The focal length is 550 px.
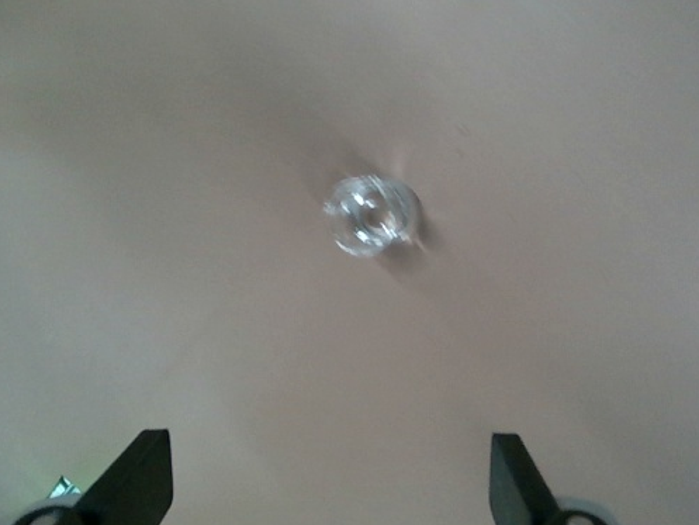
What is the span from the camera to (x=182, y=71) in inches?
17.84

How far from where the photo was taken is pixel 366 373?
43.0cm

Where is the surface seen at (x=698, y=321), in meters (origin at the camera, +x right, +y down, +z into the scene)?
(0.213, 0.036, 0.323)

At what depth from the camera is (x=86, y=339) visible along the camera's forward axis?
1.844 ft

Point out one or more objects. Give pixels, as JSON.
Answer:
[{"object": "glass", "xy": [372, 214]}]

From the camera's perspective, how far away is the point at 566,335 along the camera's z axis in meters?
0.358

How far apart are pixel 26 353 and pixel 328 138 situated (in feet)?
1.435

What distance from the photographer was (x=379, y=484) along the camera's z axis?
443mm

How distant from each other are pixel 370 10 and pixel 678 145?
0.720 ft

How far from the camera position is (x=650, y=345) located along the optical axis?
33.7cm

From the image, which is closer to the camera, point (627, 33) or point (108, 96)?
point (627, 33)

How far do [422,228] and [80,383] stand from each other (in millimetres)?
410

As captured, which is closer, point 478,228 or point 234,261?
point 478,228

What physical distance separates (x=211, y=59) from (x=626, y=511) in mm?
453

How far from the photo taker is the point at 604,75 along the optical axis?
320mm

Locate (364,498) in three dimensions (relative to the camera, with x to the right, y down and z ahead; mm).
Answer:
(13, 194, 452)

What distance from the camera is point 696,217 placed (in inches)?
12.32

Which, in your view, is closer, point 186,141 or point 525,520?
point 525,520
